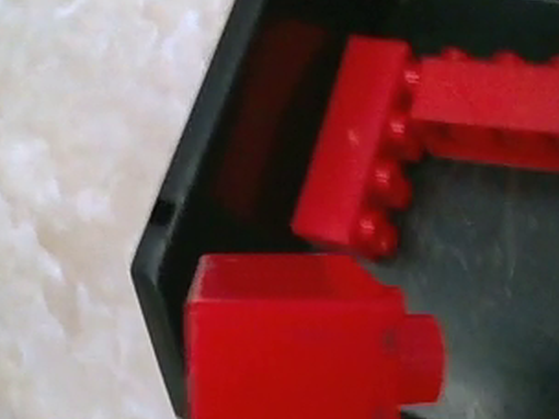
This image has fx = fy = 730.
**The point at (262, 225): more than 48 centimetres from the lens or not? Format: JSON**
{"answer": false}

